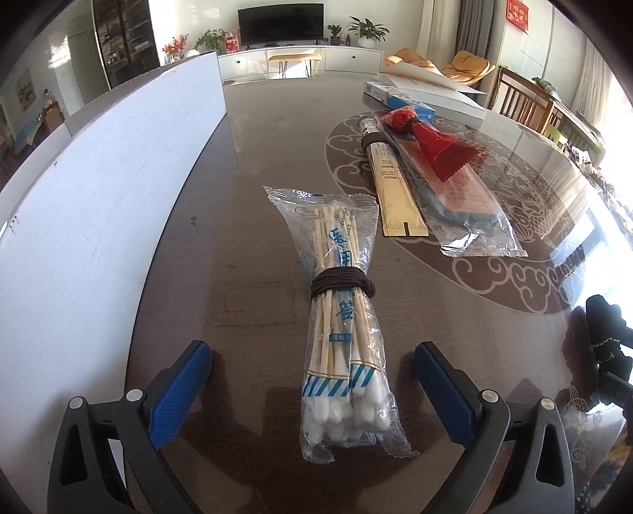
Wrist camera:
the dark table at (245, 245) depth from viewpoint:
14.9 centimeters
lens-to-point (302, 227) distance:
11.8 centimeters
